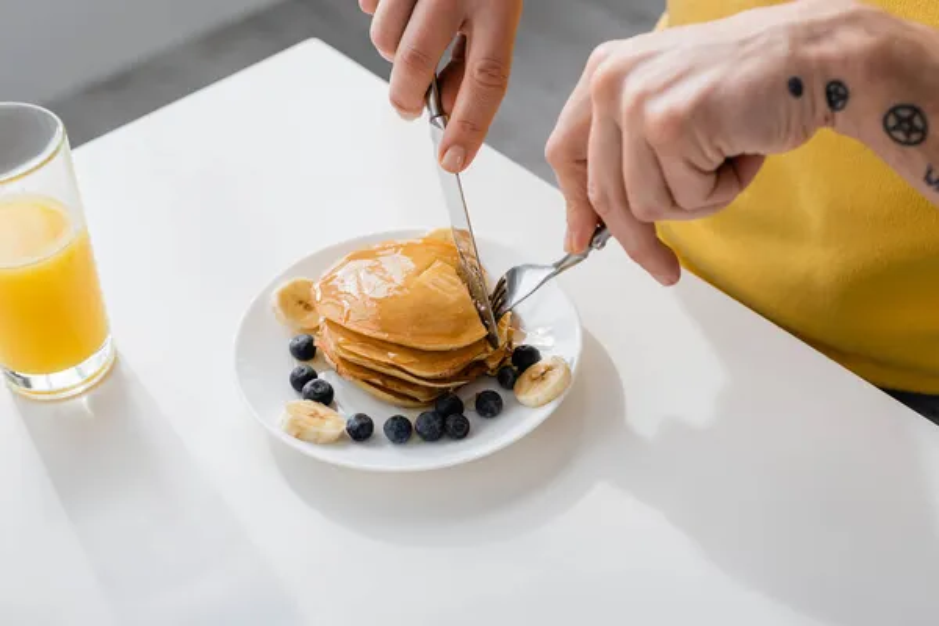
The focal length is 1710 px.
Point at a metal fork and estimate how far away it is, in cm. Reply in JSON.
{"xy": [539, 276], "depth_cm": 98.7}
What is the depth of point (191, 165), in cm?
115.4
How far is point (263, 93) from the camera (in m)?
1.23
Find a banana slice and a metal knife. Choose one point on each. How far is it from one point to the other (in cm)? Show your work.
Banana slice: pixel (313, 421), depth: about 91.8 cm
Metal knife: pixel (462, 221), depth: about 100.5 cm
Gap in the image plane: about 13.7 cm
Depth gap = 100.5 - 91.8 = 8.7 cm
Distance = sqrt(gap in the image plane^2 + depth gap^2) = sqrt(13.7^2 + 8.7^2) = 16.2 cm
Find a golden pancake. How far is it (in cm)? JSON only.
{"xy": [413, 356], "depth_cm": 94.4}
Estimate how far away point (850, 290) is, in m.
1.06
